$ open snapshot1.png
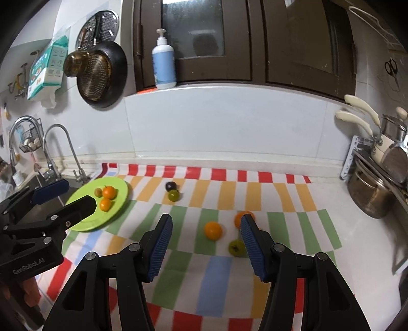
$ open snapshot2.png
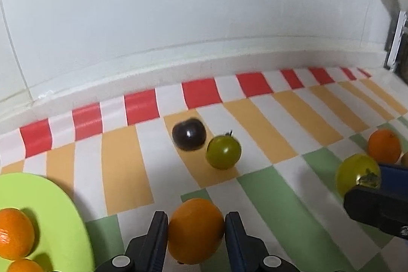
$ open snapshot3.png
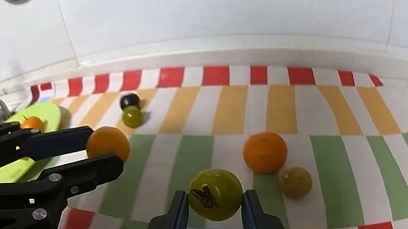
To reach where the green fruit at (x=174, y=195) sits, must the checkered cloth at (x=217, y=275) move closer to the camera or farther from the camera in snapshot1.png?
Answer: farther
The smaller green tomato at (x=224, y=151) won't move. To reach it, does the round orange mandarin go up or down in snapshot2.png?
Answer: up
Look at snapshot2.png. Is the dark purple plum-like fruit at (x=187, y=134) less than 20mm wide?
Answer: no
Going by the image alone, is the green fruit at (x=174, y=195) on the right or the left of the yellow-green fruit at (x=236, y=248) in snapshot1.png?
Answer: left
